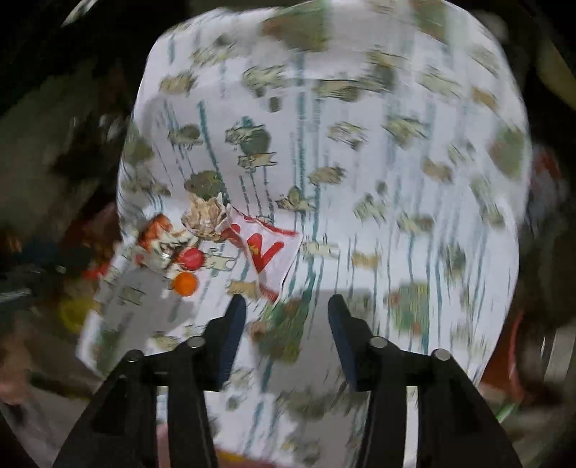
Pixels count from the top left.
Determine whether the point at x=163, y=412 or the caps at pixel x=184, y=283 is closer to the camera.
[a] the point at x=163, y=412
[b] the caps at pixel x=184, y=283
[a]
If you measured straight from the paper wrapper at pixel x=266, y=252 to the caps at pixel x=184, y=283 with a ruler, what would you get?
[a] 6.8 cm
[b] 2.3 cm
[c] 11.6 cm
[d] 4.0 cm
[c]
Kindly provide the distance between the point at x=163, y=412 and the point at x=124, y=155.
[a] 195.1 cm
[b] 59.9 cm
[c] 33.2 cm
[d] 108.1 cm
[c]
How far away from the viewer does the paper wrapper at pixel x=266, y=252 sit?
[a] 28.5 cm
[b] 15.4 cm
[a]
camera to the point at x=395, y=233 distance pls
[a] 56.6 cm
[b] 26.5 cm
[b]
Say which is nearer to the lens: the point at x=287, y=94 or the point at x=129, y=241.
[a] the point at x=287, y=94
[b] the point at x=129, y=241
[a]
